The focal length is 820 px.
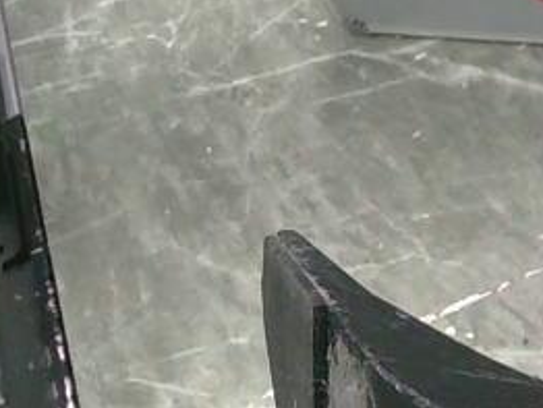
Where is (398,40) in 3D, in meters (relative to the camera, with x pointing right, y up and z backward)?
(0.071, 0.093, -0.468)

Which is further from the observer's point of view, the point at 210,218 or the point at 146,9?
the point at 146,9

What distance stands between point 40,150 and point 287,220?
7.62 inches

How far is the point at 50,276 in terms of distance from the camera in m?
0.488

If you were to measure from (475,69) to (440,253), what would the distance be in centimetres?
10.4

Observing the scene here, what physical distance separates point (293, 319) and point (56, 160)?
0.437m

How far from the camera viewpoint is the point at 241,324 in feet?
1.405

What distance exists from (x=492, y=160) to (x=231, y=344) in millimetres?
160

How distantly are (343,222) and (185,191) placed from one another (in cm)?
9.9

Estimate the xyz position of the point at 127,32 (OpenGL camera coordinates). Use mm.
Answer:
(-100, 120, -555)

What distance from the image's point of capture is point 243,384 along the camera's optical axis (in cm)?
41.4

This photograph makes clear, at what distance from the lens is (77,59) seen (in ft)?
1.846

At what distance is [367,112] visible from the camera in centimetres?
45.5

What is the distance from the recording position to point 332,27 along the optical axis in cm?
48.9

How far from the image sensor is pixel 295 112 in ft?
1.549

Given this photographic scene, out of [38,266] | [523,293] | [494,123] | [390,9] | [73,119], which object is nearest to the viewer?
[523,293]

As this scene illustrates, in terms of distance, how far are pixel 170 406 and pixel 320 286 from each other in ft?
1.085

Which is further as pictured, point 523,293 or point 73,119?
point 73,119

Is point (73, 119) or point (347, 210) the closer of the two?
point (347, 210)

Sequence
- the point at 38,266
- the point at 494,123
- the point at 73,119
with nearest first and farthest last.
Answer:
1. the point at 494,123
2. the point at 38,266
3. the point at 73,119

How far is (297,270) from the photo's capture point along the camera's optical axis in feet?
0.392

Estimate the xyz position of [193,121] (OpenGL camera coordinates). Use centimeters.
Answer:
(-4.8, 5.1, -49.9)

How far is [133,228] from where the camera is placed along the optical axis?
1.575 feet
